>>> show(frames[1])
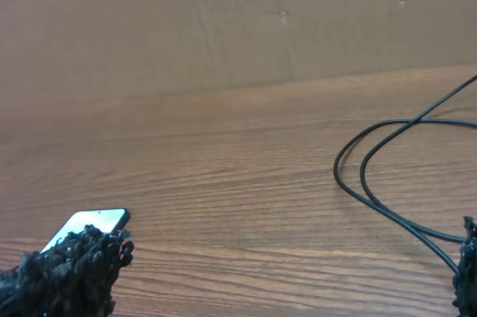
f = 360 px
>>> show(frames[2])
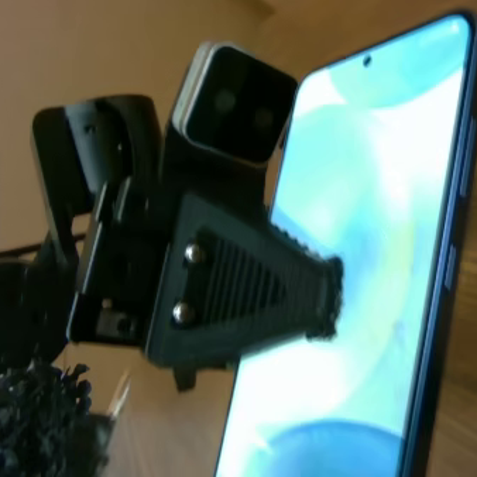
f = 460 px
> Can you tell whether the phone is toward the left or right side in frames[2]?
right
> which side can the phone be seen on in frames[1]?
left
